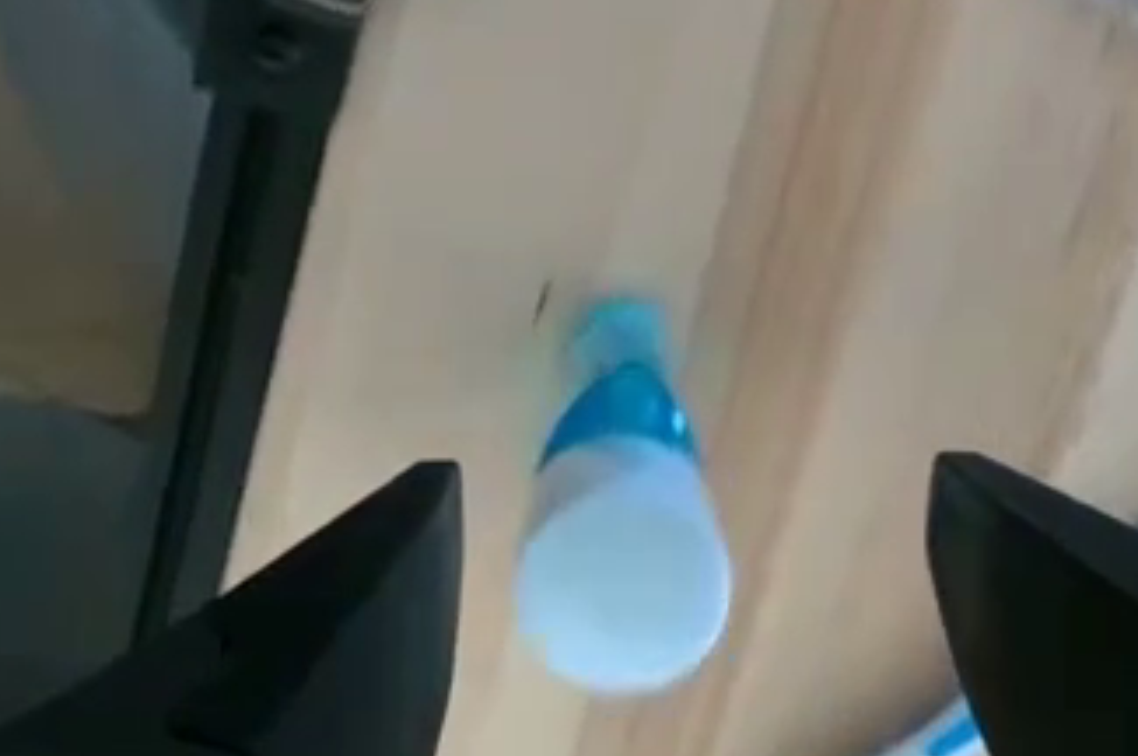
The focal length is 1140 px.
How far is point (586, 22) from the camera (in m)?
0.185
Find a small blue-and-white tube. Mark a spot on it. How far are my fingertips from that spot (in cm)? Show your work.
Where the fingertips would meet: at (720, 514), depth: about 10.9 cm
Small blue-and-white tube: at (618, 533), depth: about 11.0 cm
Ahead = object depth - fingertip depth = 11.0 - 10.9 = 0.1 cm
Right of the fingertips: about -1.0 cm
Down from the fingertips: about 0.2 cm
Distance = sqrt(ahead^2 + right^2 + down^2) = sqrt(0.1^2 + (-1.0)^2 + 0.2^2) = 1.0 cm
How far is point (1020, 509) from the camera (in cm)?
8.8
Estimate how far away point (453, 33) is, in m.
0.186
